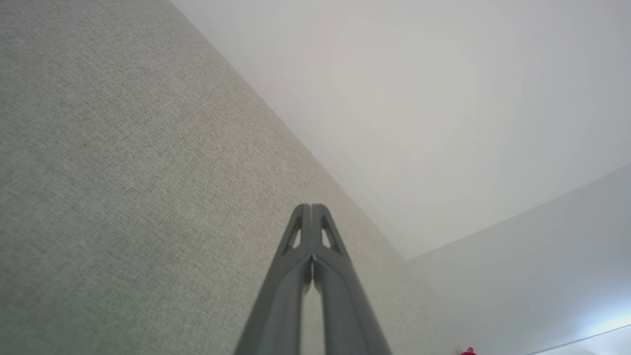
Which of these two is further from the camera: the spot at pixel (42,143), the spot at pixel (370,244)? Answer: spot at pixel (370,244)
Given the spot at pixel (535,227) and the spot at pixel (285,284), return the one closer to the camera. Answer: spot at pixel (285,284)
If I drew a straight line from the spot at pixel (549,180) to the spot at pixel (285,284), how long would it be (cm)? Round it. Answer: 84
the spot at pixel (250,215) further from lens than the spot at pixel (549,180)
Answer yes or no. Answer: no
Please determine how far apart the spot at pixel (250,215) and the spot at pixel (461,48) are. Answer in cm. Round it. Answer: 52
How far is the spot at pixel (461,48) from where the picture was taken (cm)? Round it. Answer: 52
